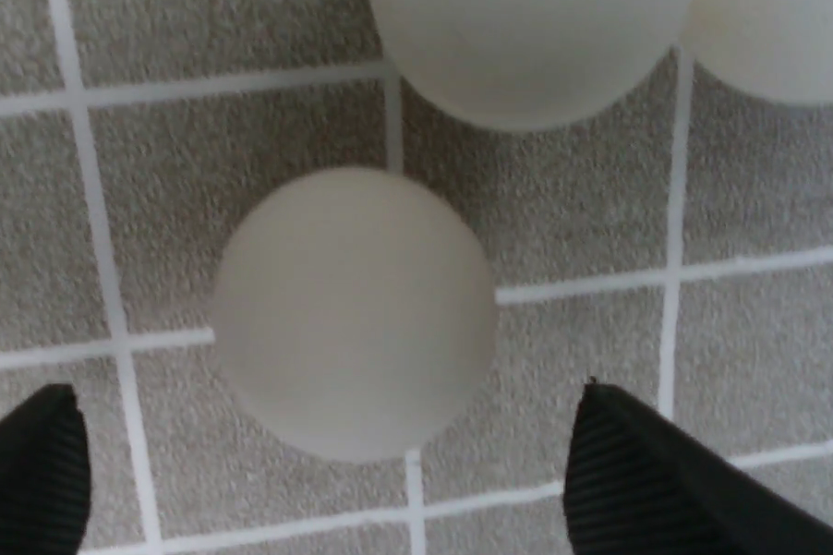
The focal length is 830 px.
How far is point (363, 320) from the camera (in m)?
0.107
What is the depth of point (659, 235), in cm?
14.4
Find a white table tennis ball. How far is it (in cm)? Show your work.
Pixel: (356, 309)
Opposite edges: (240, 225), (467, 403)
Size in the image = √((467 - 240)² + (403 - 225)²) = 288 px
Real size ≈ 3.9 cm
Depth = focal length × real size / size in the image = 830 × 3.9 / 288 = 11.2 cm
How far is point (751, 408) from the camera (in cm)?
15.6
